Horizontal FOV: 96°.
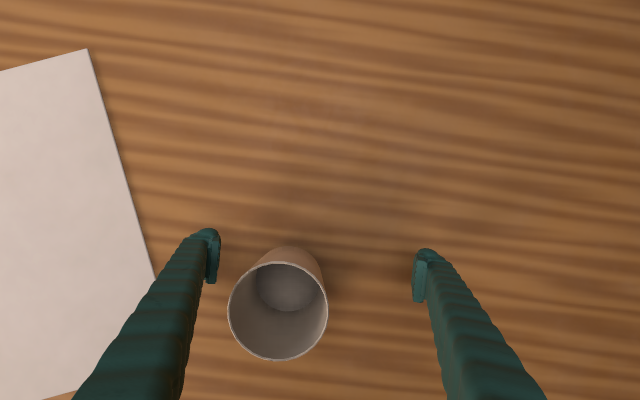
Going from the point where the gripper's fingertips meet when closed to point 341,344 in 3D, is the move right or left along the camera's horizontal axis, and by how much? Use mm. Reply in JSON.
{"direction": "right", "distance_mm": 28}

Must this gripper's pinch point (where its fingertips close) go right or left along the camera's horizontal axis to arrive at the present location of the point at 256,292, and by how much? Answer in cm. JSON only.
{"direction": "left", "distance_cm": 6.7}

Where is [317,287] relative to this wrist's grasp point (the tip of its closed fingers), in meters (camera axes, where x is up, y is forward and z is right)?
(-0.036, 0.030, 0.000)

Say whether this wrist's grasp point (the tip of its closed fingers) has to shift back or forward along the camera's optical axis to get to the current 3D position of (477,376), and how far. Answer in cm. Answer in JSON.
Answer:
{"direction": "back", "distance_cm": 20.3}

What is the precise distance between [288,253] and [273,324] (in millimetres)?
79

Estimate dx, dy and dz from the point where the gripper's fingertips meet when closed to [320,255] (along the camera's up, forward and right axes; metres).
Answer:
(-0.001, 0.033, 0.004)

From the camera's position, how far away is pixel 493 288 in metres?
0.335

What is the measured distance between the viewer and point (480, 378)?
0.304ft

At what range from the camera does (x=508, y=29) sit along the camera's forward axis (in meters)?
0.326

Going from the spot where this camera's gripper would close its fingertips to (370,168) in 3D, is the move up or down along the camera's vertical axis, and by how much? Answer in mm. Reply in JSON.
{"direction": "up", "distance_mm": 98}

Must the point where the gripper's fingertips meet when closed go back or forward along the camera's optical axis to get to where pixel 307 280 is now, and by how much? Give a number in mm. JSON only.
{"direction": "forward", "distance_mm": 29}

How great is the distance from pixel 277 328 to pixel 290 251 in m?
0.077

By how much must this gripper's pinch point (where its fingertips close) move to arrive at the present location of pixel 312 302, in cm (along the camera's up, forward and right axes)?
(-5.1, 2.4, -0.5)

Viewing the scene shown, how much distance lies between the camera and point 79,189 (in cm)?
31.9

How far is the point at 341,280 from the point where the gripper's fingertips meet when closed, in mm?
53

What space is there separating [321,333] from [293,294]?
0.091 meters

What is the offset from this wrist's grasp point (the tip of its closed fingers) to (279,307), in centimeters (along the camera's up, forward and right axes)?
(-5.8, 3.0, -4.2)

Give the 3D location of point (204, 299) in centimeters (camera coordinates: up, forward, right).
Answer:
(-11.2, 32.9, -13.0)

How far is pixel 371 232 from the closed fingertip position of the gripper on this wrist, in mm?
74

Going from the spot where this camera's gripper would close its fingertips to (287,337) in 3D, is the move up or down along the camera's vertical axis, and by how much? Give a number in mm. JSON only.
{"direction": "down", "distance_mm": 67}
